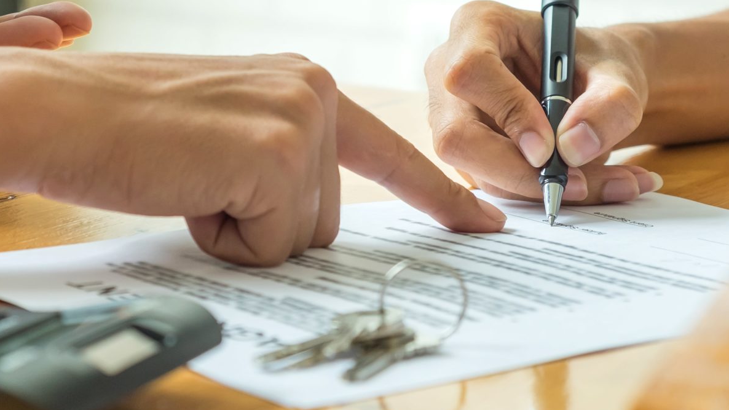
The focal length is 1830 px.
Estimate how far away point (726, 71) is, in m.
0.88
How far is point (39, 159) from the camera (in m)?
0.59
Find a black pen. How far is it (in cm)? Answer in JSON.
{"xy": [559, 30], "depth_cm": 77.2}
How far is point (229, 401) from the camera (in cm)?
50.0
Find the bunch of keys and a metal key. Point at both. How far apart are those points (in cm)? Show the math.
Bunch of keys: at (368, 337), depth ≈ 52.2 cm
Metal key: at (337, 339), depth ≈ 52.4 cm
Gap in the image plane ≈ 0.9 cm
Depth gap = 52.4 - 52.2 = 0.2 cm
Straight-line distance = √(gap in the image plane² + depth gap²) = √(0.9² + 0.2²) = 0.9 cm
